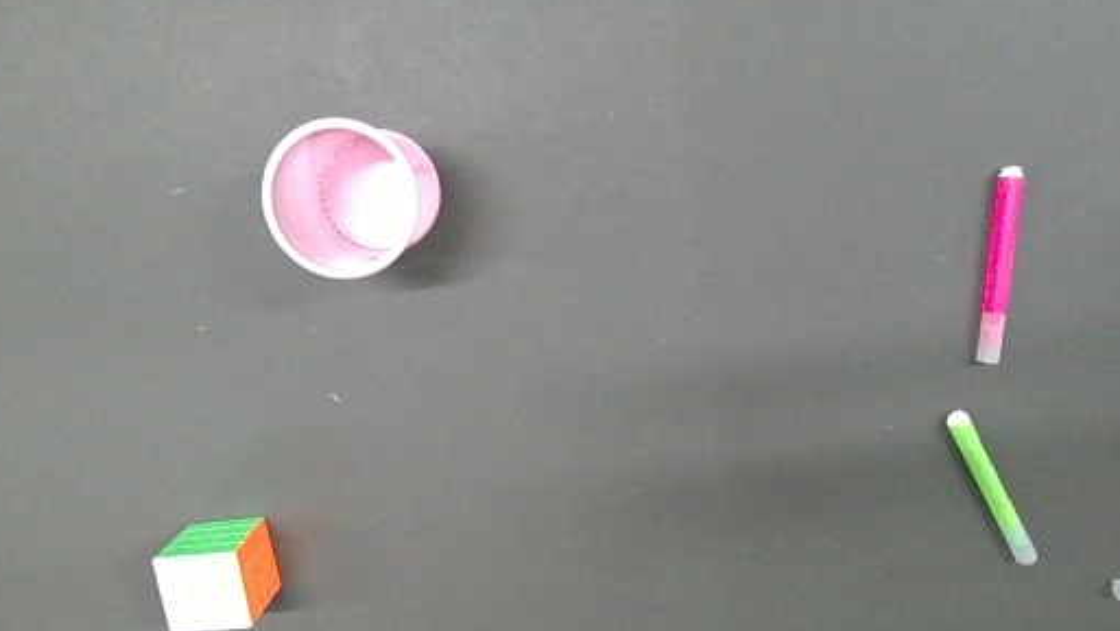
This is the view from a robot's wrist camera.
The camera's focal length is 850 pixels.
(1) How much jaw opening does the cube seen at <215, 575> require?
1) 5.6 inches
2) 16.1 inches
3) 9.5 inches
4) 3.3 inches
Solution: 4) 3.3 inches
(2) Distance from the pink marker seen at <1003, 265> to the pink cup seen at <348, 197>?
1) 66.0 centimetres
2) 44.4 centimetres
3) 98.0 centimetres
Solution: 2) 44.4 centimetres
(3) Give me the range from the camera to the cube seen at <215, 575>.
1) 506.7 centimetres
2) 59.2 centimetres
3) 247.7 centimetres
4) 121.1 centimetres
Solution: 2) 59.2 centimetres
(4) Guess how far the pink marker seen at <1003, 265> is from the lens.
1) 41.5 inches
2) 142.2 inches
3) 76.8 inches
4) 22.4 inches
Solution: 4) 22.4 inches
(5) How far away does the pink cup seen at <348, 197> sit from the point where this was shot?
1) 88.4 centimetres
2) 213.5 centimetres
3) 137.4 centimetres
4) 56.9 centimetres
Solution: 4) 56.9 centimetres
